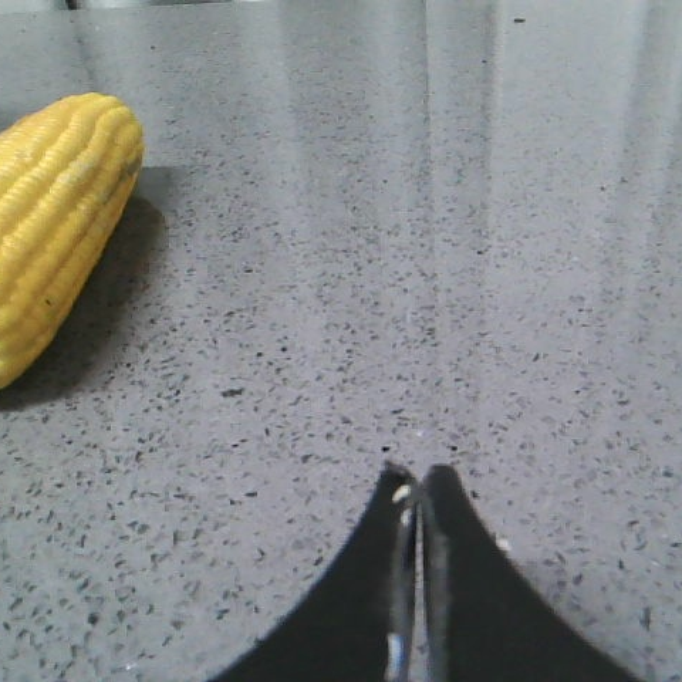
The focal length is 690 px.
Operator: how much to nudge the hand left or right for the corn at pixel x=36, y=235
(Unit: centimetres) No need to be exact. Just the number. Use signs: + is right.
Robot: -11
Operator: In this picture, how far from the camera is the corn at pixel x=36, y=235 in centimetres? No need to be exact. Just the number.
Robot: 20
